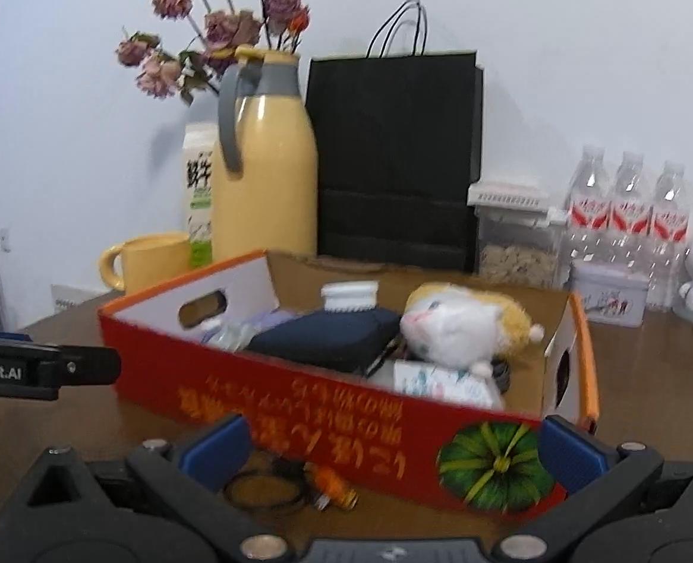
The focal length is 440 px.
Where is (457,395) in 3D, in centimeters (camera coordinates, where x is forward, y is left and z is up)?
(24.1, -6.3, -6.5)

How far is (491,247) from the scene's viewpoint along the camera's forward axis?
540 millimetres

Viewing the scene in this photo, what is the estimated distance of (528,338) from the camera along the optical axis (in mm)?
323

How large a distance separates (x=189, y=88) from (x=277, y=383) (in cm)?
57.2

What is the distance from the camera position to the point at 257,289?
0.469 meters

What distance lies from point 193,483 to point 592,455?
3.49 inches

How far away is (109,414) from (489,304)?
0.282 metres

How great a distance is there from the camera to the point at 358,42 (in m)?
0.663

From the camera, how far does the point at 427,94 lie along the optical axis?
53.9 centimetres

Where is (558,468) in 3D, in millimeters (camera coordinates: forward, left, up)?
(104, -58, -52)

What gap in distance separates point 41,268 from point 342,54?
1.175 metres

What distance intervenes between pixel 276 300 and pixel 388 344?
0.229 metres

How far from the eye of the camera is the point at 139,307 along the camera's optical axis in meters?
0.329

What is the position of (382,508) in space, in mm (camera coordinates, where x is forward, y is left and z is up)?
(209, -17, -118)

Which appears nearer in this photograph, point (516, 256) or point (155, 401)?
point (155, 401)

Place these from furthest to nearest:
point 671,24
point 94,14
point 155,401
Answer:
point 94,14, point 671,24, point 155,401

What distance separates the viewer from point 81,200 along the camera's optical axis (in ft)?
3.404

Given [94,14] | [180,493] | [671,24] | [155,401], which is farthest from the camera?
[94,14]

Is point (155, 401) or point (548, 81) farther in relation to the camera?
point (548, 81)

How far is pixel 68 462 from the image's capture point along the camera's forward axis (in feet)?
0.237

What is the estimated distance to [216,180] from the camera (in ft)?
1.716

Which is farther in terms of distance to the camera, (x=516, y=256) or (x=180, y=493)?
(x=516, y=256)

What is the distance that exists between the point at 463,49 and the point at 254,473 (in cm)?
64.2
